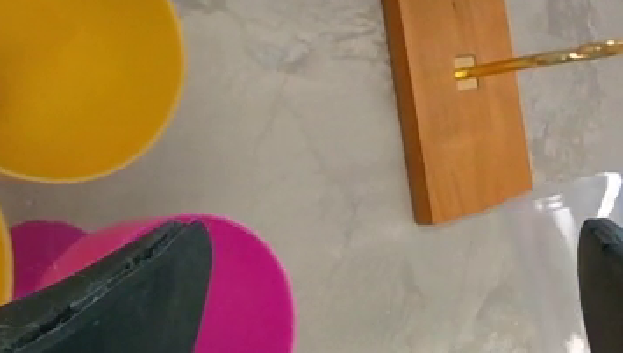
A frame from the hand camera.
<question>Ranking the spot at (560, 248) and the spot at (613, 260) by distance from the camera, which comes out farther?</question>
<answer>The spot at (560, 248), I'd say.</answer>
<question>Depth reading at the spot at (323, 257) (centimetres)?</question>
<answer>About 50.9 cm.</answer>
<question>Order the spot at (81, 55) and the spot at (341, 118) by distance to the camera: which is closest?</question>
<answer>Going with the spot at (81, 55).</answer>
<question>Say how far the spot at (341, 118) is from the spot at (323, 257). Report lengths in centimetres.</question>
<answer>Around 9.4 cm.</answer>
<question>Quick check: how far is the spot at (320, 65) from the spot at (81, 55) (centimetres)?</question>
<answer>My estimate is 22.0 cm.</answer>
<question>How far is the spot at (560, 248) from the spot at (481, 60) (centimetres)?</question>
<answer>Somewhere around 19.7 cm.</answer>
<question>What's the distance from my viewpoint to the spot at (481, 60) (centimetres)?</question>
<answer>57.7 cm from the camera.</answer>
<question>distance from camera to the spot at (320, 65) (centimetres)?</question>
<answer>The depth is 51.3 cm.</answer>
